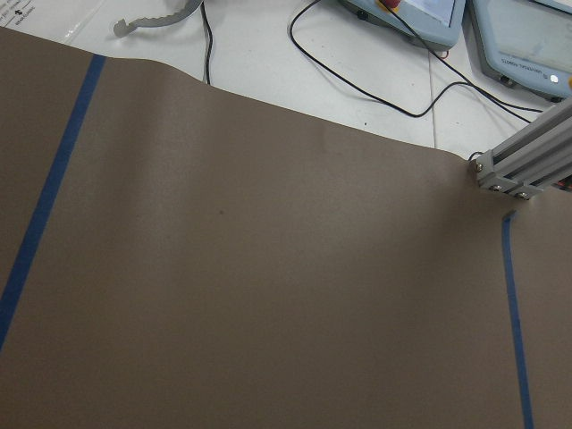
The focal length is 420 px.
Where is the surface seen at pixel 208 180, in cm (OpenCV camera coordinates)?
(-6.2, -2.9, 33.1)

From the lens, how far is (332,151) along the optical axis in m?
0.381

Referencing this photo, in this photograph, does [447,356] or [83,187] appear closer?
[83,187]

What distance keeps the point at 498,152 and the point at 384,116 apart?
195mm

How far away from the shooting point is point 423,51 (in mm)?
644

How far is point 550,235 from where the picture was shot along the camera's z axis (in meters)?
0.427

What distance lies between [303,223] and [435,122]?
0.349 meters

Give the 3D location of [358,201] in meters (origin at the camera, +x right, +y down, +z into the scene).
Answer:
(0.064, -0.014, 0.369)

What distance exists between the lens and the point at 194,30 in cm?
51.8

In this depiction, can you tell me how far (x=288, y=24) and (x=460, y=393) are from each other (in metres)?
0.493

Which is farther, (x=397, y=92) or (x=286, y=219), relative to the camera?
(x=397, y=92)

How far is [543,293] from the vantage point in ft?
1.296

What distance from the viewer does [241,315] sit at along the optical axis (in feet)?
0.978

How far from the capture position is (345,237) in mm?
351

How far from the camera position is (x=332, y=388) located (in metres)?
0.299

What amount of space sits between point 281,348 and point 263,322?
23mm

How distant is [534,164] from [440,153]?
84 millimetres

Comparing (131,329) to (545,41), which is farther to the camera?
(545,41)

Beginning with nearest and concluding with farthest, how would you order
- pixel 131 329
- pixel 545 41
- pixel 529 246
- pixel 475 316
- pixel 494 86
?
1. pixel 131 329
2. pixel 475 316
3. pixel 529 246
4. pixel 494 86
5. pixel 545 41

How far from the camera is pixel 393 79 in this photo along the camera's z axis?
600mm

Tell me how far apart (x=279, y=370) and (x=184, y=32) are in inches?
16.50

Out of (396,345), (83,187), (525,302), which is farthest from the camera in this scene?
(525,302)

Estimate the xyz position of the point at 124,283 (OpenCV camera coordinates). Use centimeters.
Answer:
(-10.9, 4.5, 28.2)
